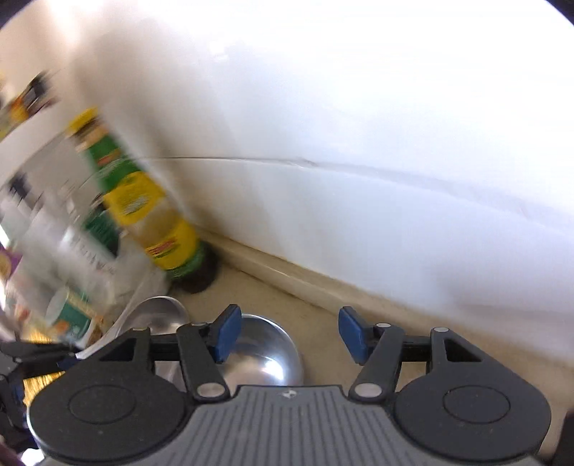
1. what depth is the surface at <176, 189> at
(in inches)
The depth is 11.8 inches.
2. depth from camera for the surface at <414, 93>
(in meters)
0.084 meters or so.
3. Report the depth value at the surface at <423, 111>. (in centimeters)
The camera is 8.8 centimeters from the surface at <423, 111>.
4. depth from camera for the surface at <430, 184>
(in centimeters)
11.1 centimeters, roughly.
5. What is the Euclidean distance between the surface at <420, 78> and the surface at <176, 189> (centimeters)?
Around 28.9 centimeters.
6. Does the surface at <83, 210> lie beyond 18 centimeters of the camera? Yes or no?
yes
